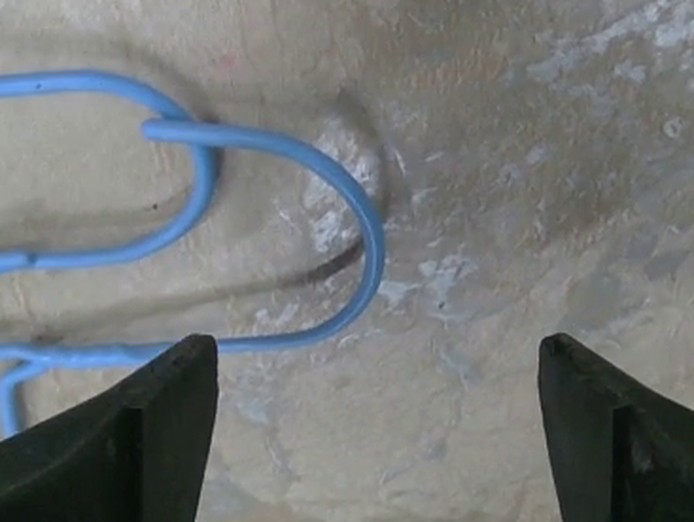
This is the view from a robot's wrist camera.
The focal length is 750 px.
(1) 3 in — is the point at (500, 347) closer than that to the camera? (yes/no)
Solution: No.
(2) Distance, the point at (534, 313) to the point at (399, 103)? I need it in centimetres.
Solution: They're about 6.2 cm apart.
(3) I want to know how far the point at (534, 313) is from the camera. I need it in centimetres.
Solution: Maybe 17.3 cm.
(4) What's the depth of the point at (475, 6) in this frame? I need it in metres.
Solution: Depth: 0.130 m.
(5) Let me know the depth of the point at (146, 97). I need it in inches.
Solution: That's 5.6 in.
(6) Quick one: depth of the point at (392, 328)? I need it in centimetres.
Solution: Roughly 17.8 cm from the viewpoint.
